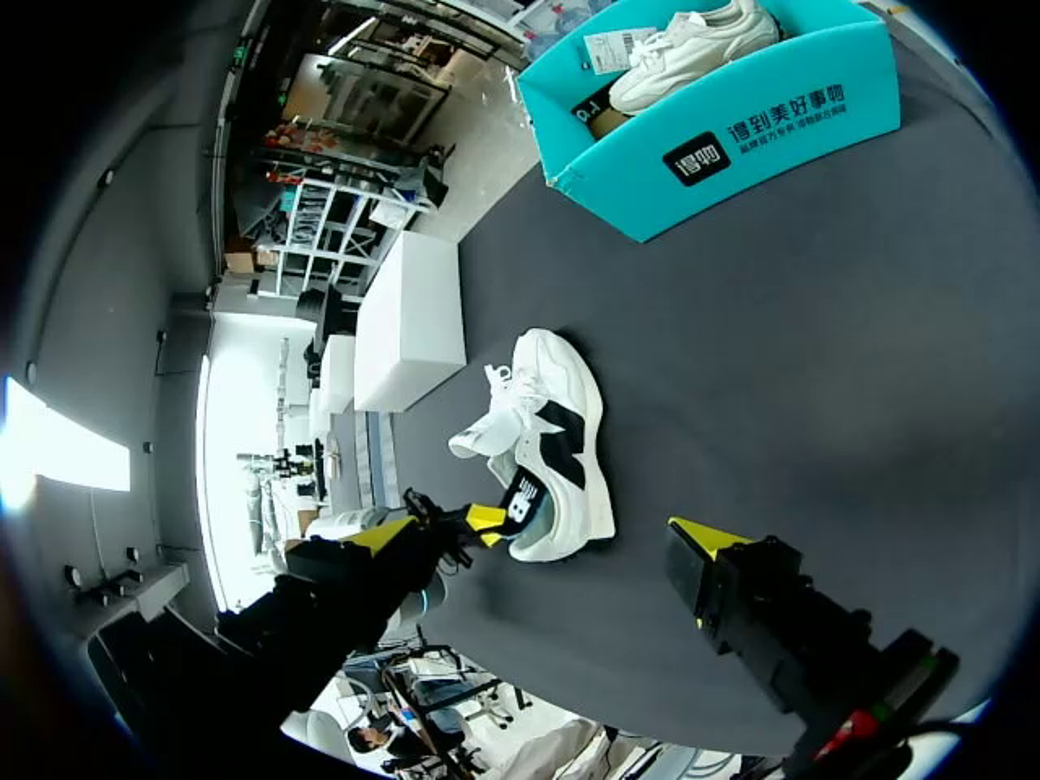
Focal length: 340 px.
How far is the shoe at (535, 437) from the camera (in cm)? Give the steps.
True size ≈ 24.0 cm
Edge pixels: (497, 370), (594, 539)
Apparent size = √((594 - 497)² + (539 - 370)²) = 195 px
Depth = focal length × true size / apparent size = 340 × 24.0 / 195 = 41.8 cm
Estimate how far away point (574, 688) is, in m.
0.407
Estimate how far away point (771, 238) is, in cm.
25.8
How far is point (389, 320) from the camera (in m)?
0.613
